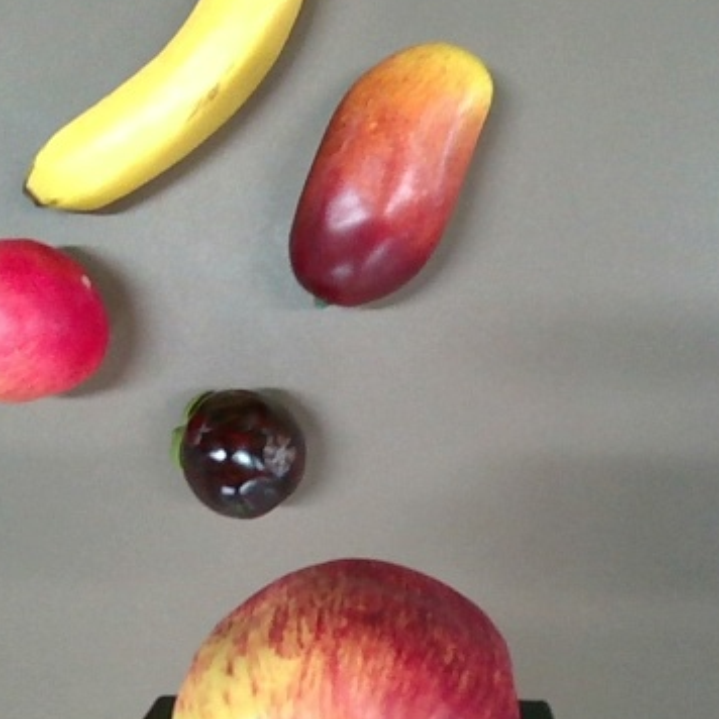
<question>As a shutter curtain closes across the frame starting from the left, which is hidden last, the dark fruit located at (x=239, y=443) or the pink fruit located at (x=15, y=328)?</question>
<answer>the dark fruit</answer>
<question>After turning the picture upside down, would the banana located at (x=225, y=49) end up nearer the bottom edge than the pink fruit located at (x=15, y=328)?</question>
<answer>yes</answer>
